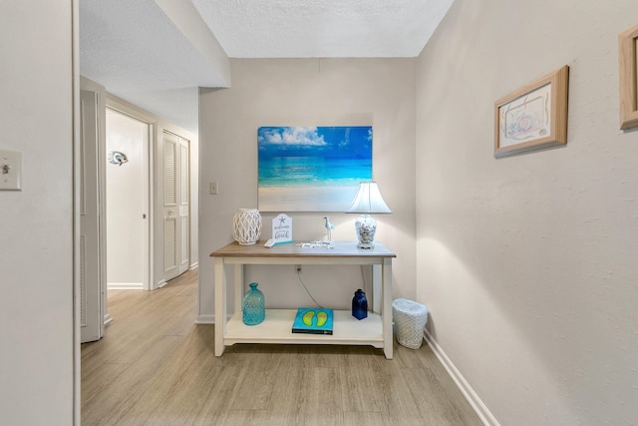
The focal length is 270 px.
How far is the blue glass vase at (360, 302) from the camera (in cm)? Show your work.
Opposite edges: (359, 288), (359, 320)
True size ≈ 24.8 cm
Apparent size = 320 − 288 = 32 px
Depth = focal length × true size ÷ apparent size = 270 × 24.8 ÷ 32 = 209.2 cm
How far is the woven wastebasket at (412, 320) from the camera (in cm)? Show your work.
Opposite edges: (410, 299), (410, 348)
True size ≈ 35.6 cm
Apparent size = 348 − 299 = 49 px
Depth = focal length × true size ÷ apparent size = 270 × 35.6 ÷ 49 = 196.2 cm
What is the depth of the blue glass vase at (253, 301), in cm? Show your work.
Opposite edges: (253, 282), (253, 326)
True size ≈ 32.8 cm
Apparent size = 326 − 282 = 44 px
Depth = focal length × true size ÷ apparent size = 270 × 32.8 ÷ 44 = 201.3 cm
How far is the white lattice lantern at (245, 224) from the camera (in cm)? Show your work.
Opposite edges: (247, 208), (247, 245)
True size ≈ 28.6 cm
Apparent size = 245 − 208 = 37 px
Depth = focal length × true size ÷ apparent size = 270 × 28.6 ÷ 37 = 208.7 cm
